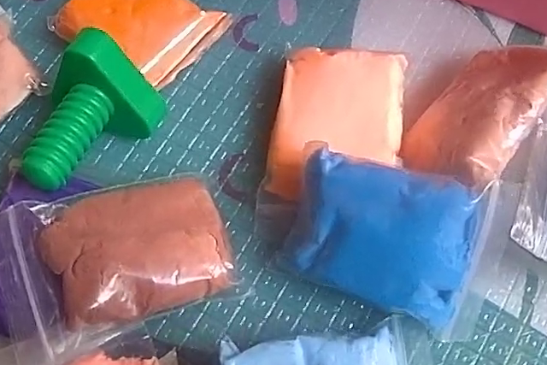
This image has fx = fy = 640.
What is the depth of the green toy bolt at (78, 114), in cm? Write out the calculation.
Real size ≈ 4.9 cm
Edge pixels: (19, 165), (135, 66)
Size in the image = √((135 - 19)² + (165 - 66)²) = 153 px
Depth = focal length × real size / size in the image = 640 × 4.9 / 153 = 20.5 cm
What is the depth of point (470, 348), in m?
0.184
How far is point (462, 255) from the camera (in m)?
0.169
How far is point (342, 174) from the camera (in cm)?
17.3
